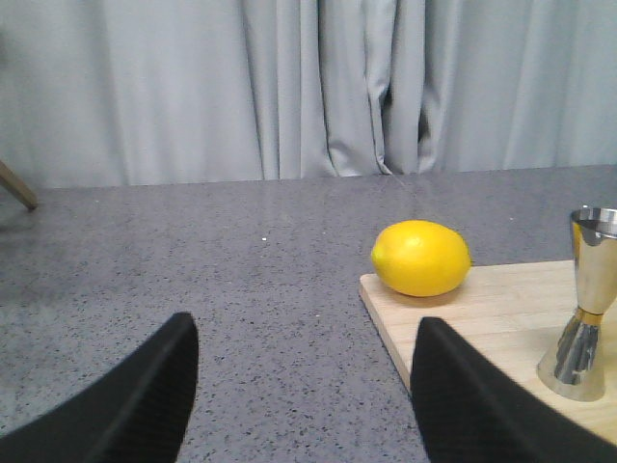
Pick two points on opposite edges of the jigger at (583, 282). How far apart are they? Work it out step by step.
True span ≈ 12.2 cm
Edges: (568, 398), (593, 208)
Span in the image = √((593 − 568)² + (398 − 208)²) = 192 px
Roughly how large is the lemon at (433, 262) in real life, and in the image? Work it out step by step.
True span ≈ 7.7 cm
Edges: (375, 243), (466, 273)
Span in the image = √((466 − 375)² + (273 − 243)²) = 96 px
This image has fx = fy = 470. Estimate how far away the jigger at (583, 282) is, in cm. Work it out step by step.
Distance = focal length × true span / span in the image = 470 × 12.2 / 192 = 29.9 cm
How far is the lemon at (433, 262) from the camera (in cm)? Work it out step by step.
Distance = focal length × true span / span in the image = 470 × 7.7 / 96 = 37.7 cm
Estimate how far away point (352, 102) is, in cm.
69.7
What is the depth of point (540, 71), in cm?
74.0
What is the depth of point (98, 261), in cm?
49.4
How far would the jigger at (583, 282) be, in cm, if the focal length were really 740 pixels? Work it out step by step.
Distance = focal length × true span / span in the image = 740 × 12.2 / 192 = 47.0 cm
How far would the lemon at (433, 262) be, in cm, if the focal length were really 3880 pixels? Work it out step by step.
Distance = focal length × true span / span in the image = 3880 × 7.7 / 96 = 311.2 cm
